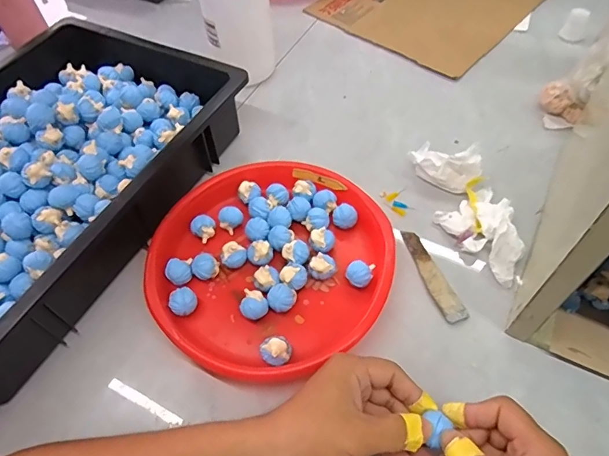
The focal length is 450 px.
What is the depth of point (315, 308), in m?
0.473
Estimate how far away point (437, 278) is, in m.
0.482
